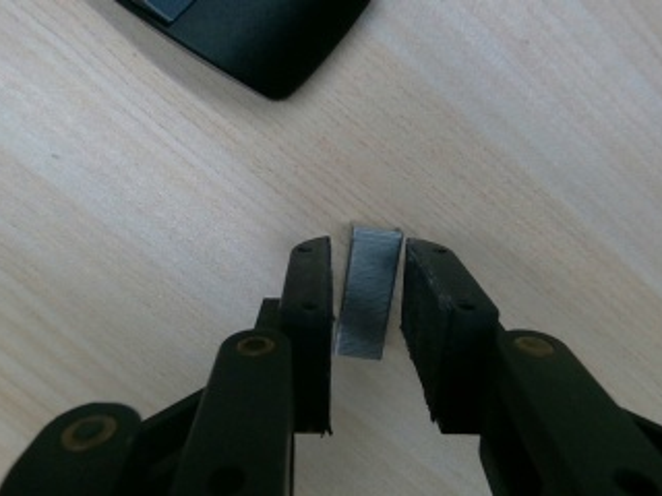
Seen from the camera, point (193, 141) lies at a depth of 115 mm.
The z-distance from the camera to point (135, 23) is 109 mm.
Seen from the camera, point (131, 79) lies at a depth of 112 mm.
